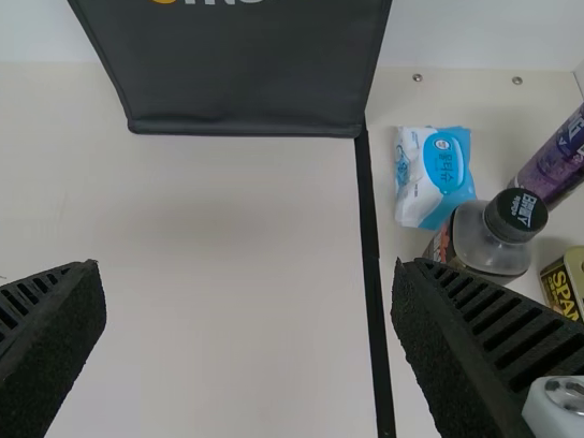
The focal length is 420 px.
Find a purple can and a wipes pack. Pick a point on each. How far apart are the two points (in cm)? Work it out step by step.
Purple can: pixel (575, 148), depth ~ 40.6 cm
Wipes pack: pixel (436, 174), depth ~ 45.9 cm
Difference in the image plane ~ 11.9 cm
Depth difference = 45.9 - 40.6 = 5.3 cm
Total distance = sqrt(difference in the image plane**2 + depth difference**2) = sqrt(11.9**2 + 5.3**2) = 13.0 cm
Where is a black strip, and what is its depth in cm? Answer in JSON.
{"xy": [378, 310], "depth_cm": 44.9}
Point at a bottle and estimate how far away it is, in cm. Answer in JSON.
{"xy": [484, 238], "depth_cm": 33.5}
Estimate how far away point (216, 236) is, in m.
0.484
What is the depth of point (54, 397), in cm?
8.6
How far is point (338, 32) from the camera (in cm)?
41.6
